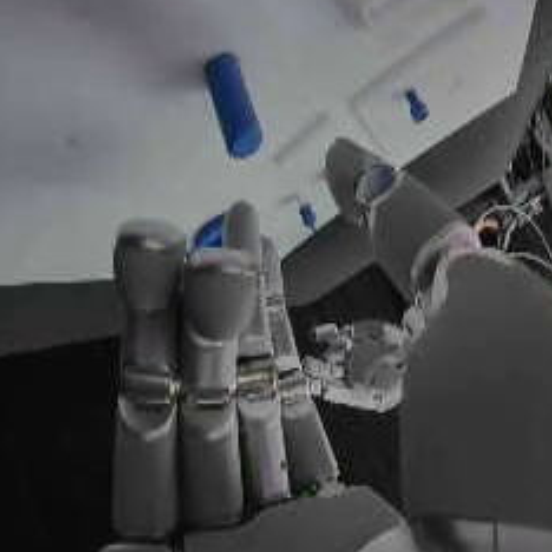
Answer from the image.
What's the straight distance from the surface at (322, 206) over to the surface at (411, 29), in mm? Around 195 mm.
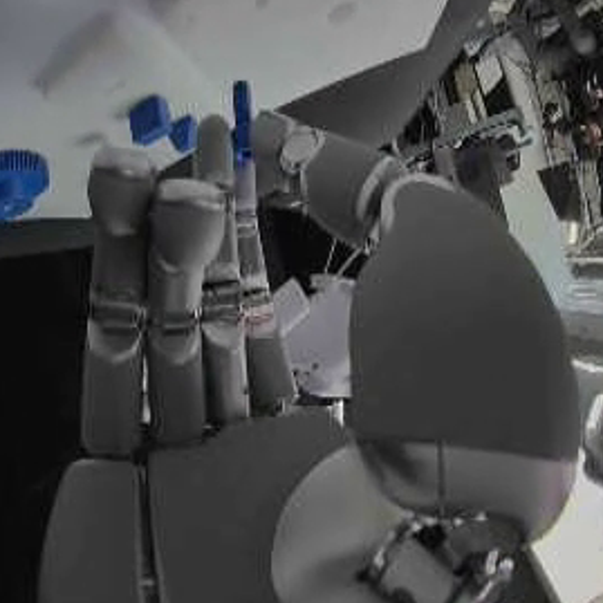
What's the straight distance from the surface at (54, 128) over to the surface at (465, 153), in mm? Around 1386 mm.
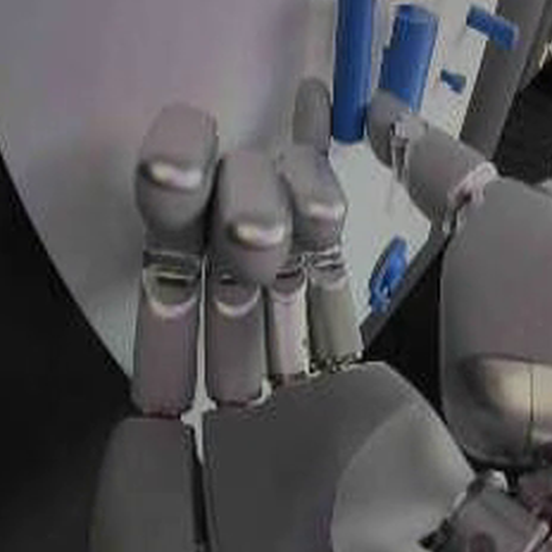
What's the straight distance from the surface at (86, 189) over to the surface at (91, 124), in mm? Around 18 mm.
